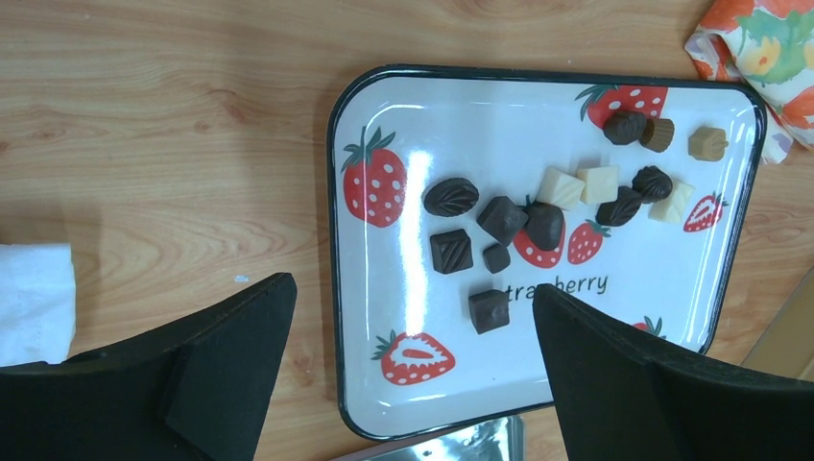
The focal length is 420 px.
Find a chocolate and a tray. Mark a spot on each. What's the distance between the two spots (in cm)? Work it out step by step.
Chocolate: at (450, 199), depth ≈ 27.2 cm
Tray: at (482, 125), depth ≈ 27.6 cm
Gap across the image ≈ 5.4 cm
Depth gap = 27.6 − 27.2 = 0.4 cm
Distance = √(gap across the image² + depth gap²) = √(5.4² + 0.4²) = 5.4 cm
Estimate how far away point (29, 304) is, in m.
0.201
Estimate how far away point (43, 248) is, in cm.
19.7
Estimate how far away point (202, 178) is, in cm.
24.0
